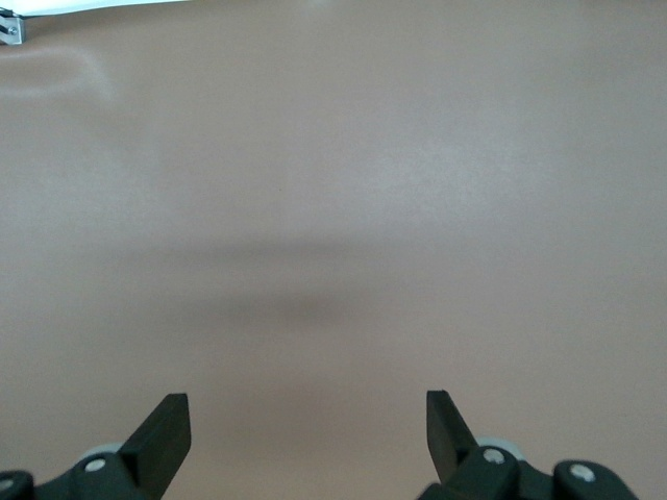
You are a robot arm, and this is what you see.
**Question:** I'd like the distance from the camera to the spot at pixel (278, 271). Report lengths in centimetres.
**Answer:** 62.9 centimetres

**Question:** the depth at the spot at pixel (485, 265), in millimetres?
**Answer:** 599 millimetres

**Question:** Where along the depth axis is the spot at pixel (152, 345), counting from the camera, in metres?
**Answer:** 0.661 metres

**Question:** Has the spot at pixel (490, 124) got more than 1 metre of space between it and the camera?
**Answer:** no

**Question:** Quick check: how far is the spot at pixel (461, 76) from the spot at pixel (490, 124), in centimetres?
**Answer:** 8.0 centimetres

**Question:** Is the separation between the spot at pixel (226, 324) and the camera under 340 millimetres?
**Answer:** no

